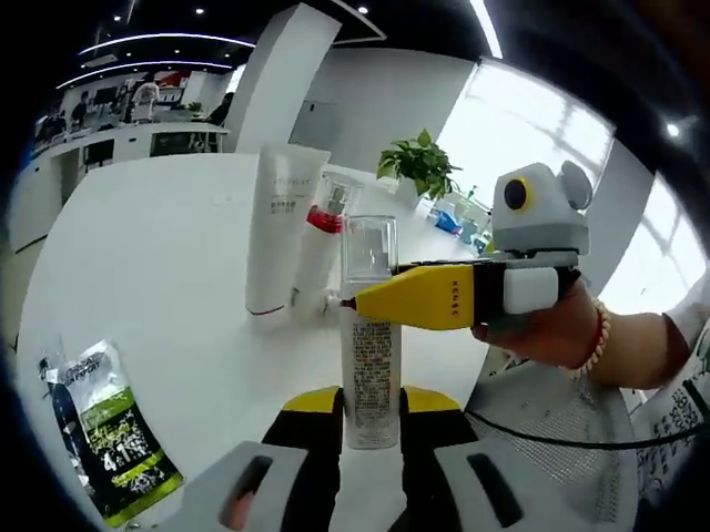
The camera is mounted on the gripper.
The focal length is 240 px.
Which of these is closer to the viewer: the white table at [166, 277] or the surface at [212, 121]?
Answer: Pretty sure it's the white table at [166, 277].
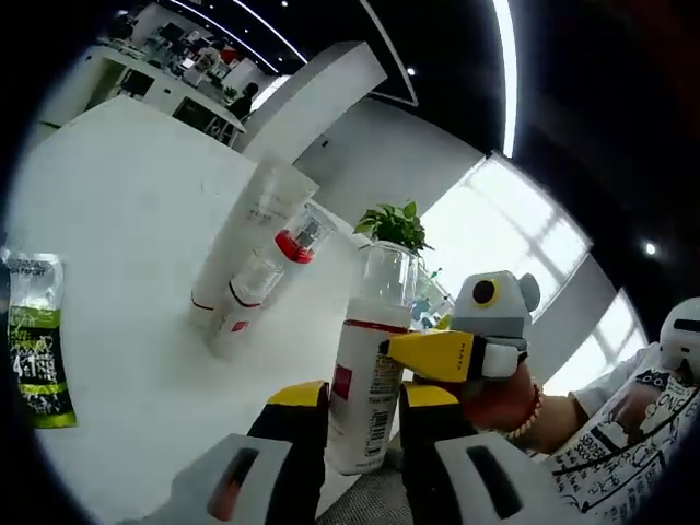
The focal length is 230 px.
Which of these is closer to the viewer: the small bottle at [243, 298] or the pump bottle at [287, 258]?
Answer: Pretty sure it's the small bottle.
